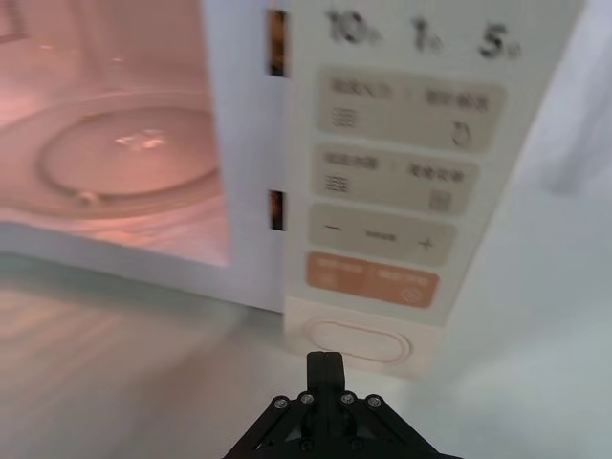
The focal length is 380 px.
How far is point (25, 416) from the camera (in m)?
0.207
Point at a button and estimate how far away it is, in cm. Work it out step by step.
Pixel: (419, 241)
Endpoints: (310, 223), (450, 246)
Span in the image = √((450 − 310)² + (246 − 223)²) = 142 px
Real span ≈ 6.2 cm
Depth = focal length × real span / span in the image = 380 × 6.2 / 142 = 16.6 cm
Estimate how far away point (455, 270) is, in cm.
16.8
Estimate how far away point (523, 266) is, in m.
0.343
